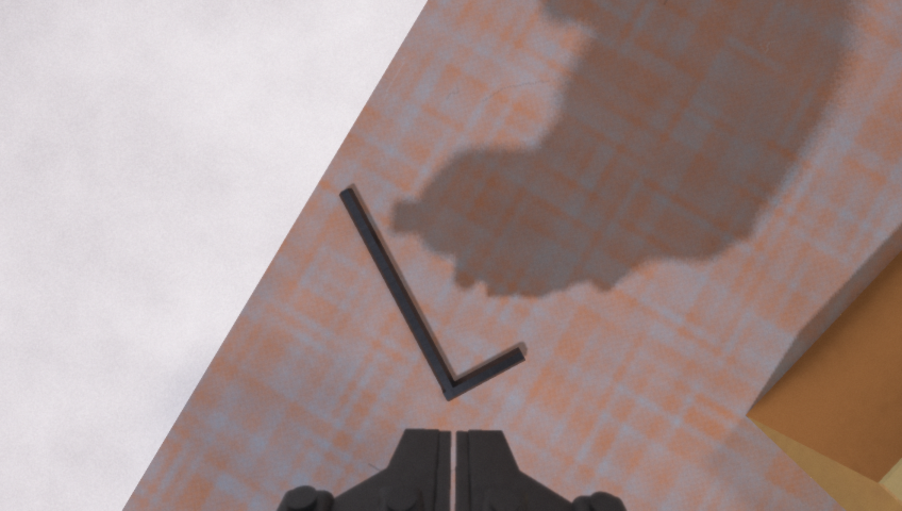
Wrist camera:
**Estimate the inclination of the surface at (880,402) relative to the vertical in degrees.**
0°

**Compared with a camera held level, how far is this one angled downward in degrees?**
88°

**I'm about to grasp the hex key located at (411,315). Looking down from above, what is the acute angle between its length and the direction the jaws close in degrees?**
61°

